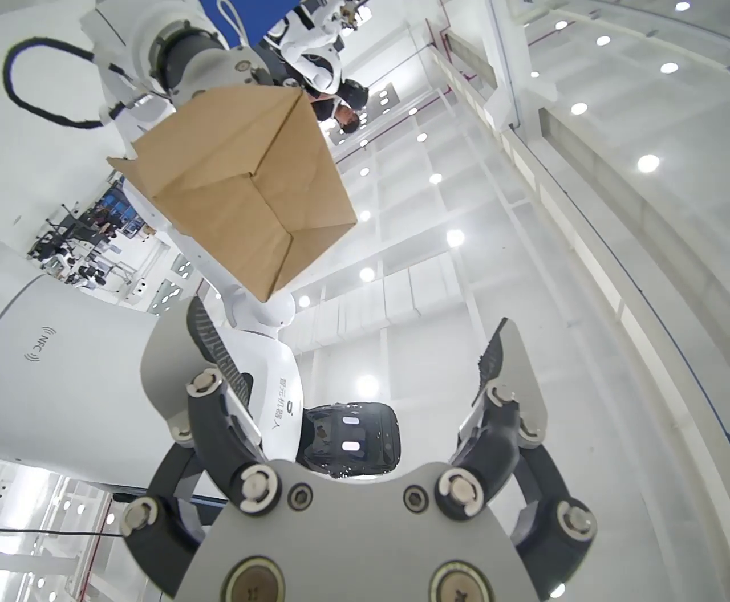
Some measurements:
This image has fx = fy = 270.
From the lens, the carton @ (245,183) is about 12.6 centimeters away.
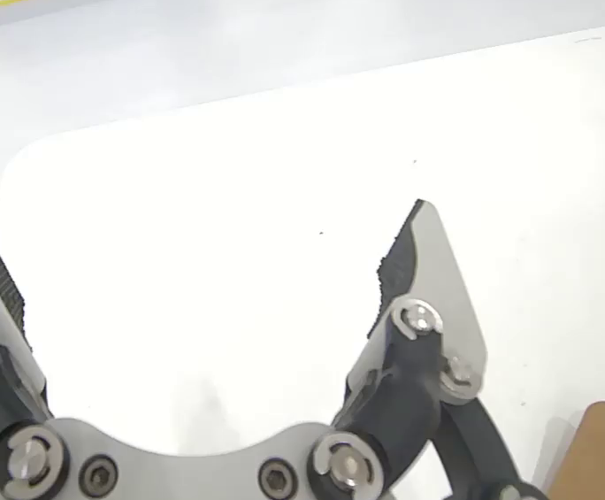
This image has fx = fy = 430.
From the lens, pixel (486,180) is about 37.9 centimeters away.
